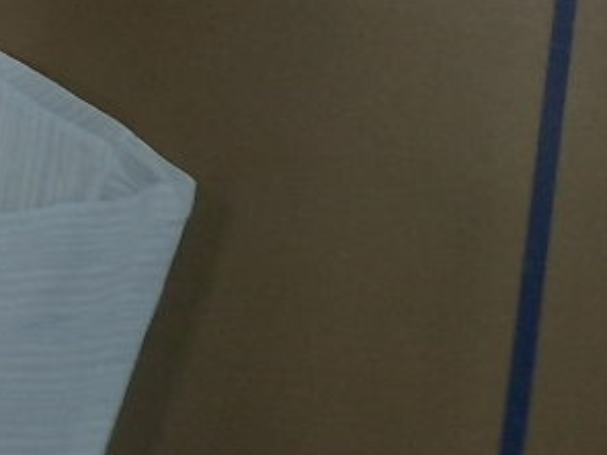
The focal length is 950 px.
I'd like the distance from the camera to pixel 21,361. Round it. Use a full sentence.
Answer: The camera sees pixel 21,361 at a depth of 0.41 m.
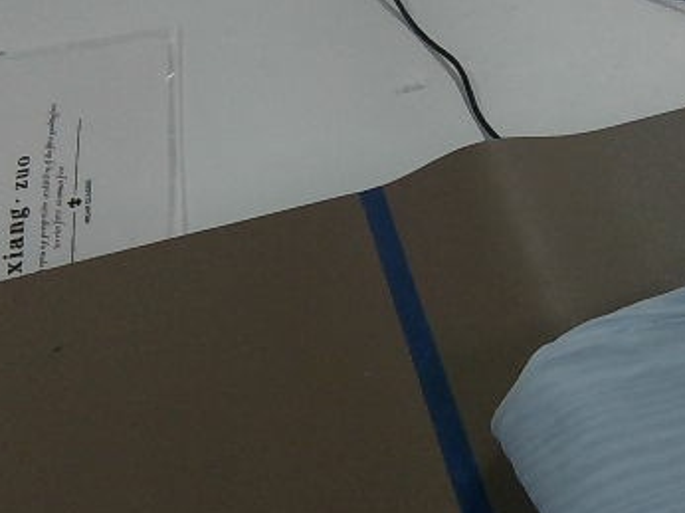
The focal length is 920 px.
I'd like the distance from the camera to pixel 600,428. Round it. Use a full sentence.
Answer: The camera sees pixel 600,428 at a depth of 0.28 m.
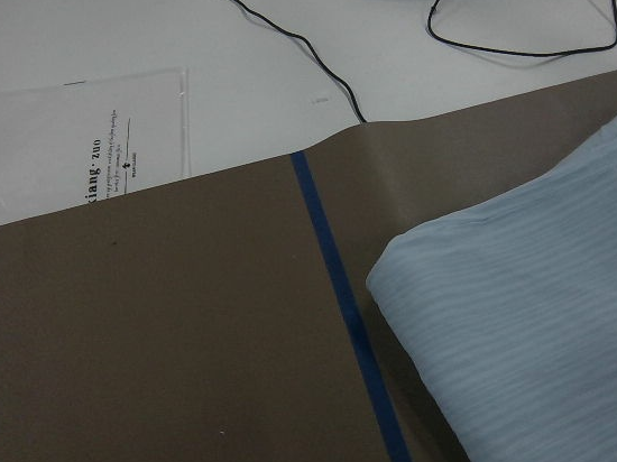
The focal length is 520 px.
I'd like the distance from the camera to pixel 281,273. Round it. Use a full sentence.
Answer: The camera sees pixel 281,273 at a depth of 0.33 m.
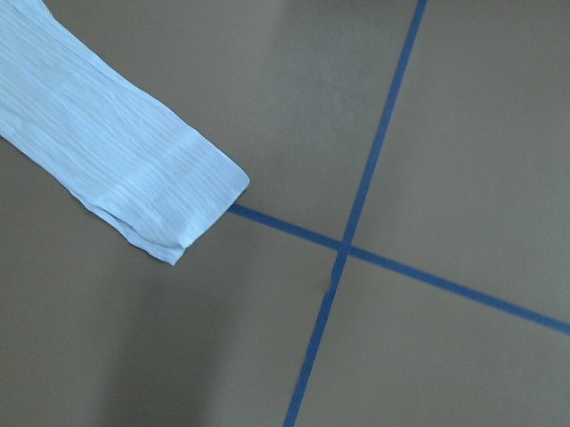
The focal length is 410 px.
I'd like the distance from the camera to pixel 500,253. Round it. Use a full sentence.
Answer: The camera sees pixel 500,253 at a depth of 0.42 m.
